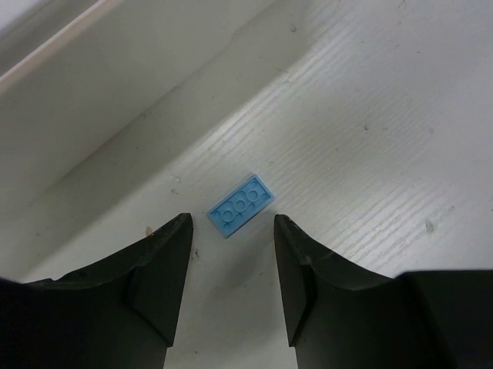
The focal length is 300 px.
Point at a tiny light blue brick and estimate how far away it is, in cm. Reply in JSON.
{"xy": [252, 196], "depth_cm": 15.3}
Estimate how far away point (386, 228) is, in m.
0.154
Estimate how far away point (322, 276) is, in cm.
7.2
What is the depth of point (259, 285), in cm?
15.4
